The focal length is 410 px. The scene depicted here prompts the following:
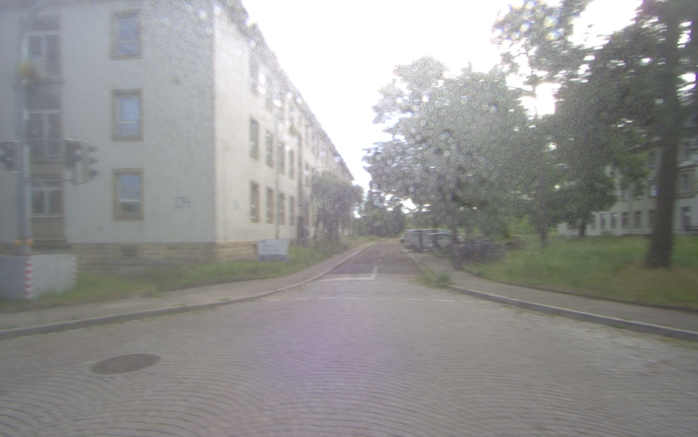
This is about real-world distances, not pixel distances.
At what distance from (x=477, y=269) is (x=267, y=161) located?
49.4 ft

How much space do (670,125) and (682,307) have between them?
385cm

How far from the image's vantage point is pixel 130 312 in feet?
26.3

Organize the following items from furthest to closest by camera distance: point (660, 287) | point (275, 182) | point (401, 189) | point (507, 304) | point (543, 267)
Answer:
1. point (275, 182)
2. point (401, 189)
3. point (543, 267)
4. point (660, 287)
5. point (507, 304)

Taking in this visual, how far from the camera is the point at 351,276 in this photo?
15.0m

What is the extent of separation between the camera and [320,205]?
39520 millimetres

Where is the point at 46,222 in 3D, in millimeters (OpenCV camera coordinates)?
(-14138, 170, 18943)

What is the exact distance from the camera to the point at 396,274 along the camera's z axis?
15.8 m

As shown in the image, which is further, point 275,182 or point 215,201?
point 275,182

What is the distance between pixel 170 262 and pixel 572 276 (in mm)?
15745

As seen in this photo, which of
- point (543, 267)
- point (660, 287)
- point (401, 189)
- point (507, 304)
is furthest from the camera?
point (401, 189)

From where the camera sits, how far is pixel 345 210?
37.0m

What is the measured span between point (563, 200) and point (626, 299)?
49.2 metres

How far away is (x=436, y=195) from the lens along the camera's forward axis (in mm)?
26070

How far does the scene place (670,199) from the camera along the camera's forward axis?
528 inches

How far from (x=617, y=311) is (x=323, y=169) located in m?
40.8

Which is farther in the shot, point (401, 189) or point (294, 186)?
point (294, 186)

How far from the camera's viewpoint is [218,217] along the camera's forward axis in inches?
722

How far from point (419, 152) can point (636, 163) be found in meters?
36.7

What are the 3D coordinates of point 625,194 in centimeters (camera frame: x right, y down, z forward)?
(3856, -320, 5836)

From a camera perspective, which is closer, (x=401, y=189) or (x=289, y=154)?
(x=401, y=189)

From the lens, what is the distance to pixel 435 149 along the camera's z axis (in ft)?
76.0

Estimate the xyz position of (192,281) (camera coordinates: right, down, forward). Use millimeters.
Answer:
(-5732, 2202, 14841)
